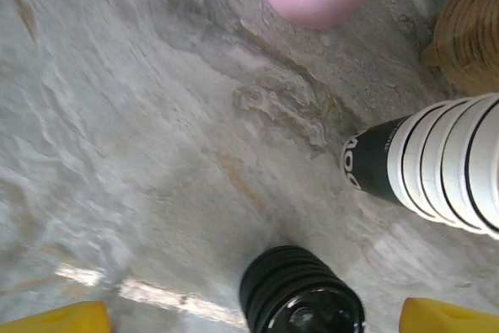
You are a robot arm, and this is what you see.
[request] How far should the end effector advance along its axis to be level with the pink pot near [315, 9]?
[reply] 10.0 inches
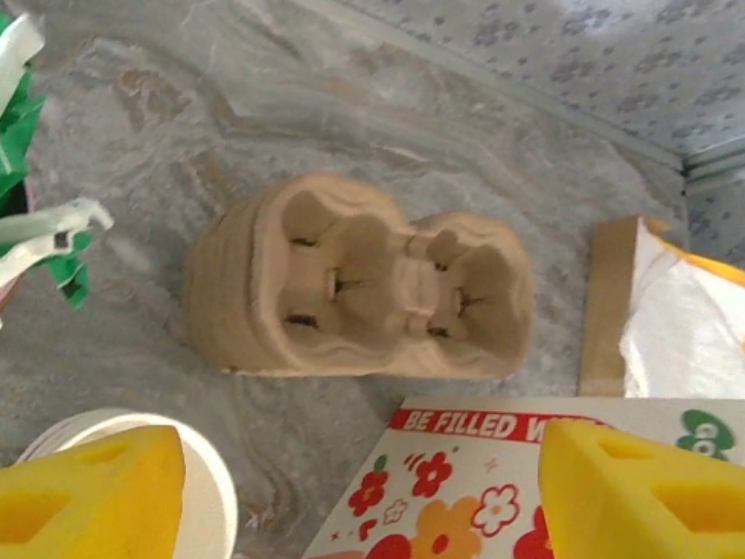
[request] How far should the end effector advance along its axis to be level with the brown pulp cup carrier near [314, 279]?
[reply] 9.5 inches
